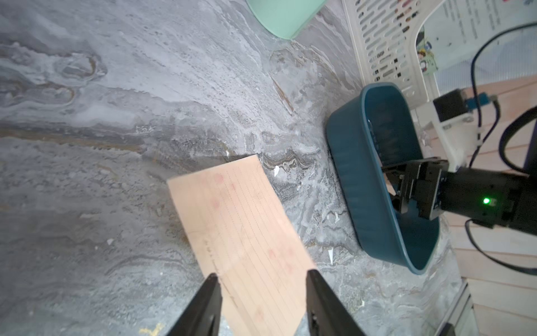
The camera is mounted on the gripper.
Operator: What forward advance puts the fingertips level with the tan stationery paper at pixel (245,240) in inches? Just the number.
Robot: 2.9
Operator: what's the side-to-side gap from the fingers to the tan stationery paper
I need it in inches. Just the number. Positive means right.
Robot: -0.7
